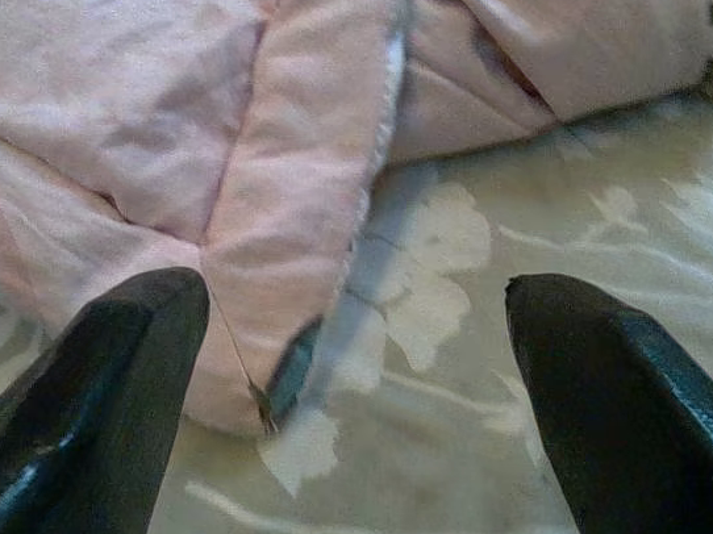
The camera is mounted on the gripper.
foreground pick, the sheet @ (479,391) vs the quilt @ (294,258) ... The quilt.
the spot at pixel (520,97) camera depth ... 8.6 inches.
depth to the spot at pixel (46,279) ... 5.7 inches.
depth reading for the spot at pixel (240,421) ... 6.0 inches.
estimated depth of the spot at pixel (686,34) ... 9.0 inches.
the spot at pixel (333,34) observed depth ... 6.8 inches.
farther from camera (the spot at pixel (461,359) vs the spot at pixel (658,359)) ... The spot at pixel (461,359).
